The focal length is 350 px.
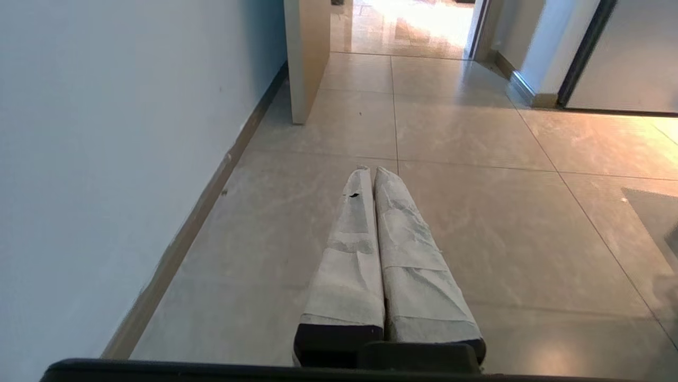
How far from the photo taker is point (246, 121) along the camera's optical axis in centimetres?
141.8

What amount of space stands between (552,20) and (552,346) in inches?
61.84

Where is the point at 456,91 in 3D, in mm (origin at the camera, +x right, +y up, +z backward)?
(662, 588, -1901)

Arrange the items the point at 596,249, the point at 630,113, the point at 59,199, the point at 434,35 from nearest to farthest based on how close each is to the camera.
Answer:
the point at 59,199 < the point at 596,249 < the point at 630,113 < the point at 434,35

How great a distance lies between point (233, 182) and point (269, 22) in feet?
2.840

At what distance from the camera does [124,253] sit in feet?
2.403

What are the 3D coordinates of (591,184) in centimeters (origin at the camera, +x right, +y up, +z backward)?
(95.4, 4.7, -127.2)

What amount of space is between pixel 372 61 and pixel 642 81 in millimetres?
1413

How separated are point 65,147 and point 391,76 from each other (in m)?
1.784

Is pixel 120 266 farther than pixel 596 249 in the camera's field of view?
No

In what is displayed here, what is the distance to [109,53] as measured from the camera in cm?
64.1

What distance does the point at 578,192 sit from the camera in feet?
4.042

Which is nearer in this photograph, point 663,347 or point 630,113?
point 663,347

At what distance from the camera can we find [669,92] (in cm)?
165.1

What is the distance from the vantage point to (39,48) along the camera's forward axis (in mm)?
506

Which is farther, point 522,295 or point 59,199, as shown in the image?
point 522,295

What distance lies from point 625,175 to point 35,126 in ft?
5.825

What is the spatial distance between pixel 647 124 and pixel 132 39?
2158 mm

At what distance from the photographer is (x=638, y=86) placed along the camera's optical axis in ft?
5.386

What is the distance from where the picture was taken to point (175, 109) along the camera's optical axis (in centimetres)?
88.4

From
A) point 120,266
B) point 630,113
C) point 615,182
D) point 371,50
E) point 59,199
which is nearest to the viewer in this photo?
point 59,199

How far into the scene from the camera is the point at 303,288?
0.896 metres

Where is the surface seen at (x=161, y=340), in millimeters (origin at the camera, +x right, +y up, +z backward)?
(-399, -326, -779)
